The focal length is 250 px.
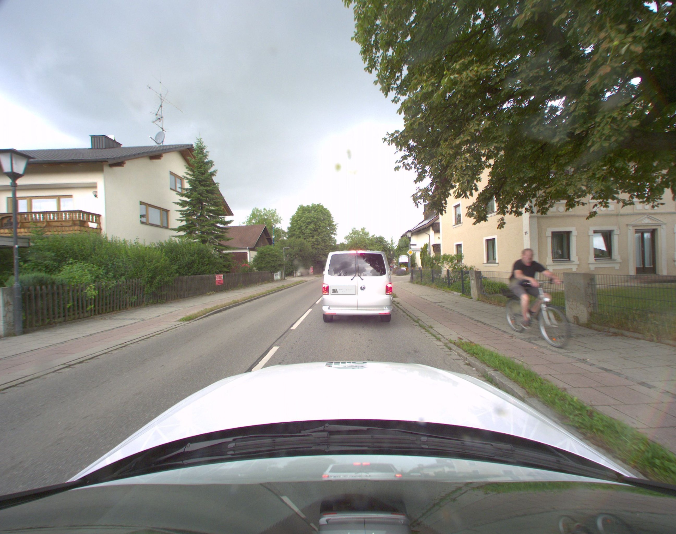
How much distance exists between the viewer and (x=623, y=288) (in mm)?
10080

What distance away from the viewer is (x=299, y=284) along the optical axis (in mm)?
23322

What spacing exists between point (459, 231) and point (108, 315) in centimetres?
1903

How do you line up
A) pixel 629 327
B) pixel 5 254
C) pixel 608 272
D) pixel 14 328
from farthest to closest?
pixel 608 272 > pixel 5 254 > pixel 14 328 > pixel 629 327

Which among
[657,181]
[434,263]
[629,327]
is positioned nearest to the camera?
[657,181]

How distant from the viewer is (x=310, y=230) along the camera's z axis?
4913 cm

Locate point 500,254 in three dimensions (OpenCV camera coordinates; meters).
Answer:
(8.51, -0.60, 13.62)

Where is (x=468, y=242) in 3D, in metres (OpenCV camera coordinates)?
(8.36, -1.52, 16.83)

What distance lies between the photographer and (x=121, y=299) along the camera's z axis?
869 cm

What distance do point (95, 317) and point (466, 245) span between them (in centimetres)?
1871

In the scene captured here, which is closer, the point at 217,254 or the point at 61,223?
the point at 61,223

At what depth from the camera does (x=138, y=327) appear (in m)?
6.66

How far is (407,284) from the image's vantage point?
18.3m

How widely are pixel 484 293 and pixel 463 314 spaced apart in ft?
14.6

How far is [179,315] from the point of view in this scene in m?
8.12

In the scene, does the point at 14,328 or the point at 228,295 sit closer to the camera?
the point at 14,328

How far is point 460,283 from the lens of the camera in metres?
12.1

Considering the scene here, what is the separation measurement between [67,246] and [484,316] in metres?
14.7

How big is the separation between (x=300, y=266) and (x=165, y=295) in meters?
27.3

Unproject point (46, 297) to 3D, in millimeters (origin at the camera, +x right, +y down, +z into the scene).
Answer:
(-7604, 817, 6498)

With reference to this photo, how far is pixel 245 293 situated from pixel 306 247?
75.0 ft

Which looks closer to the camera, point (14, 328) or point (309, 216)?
point (14, 328)

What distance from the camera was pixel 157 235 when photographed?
53.7 feet
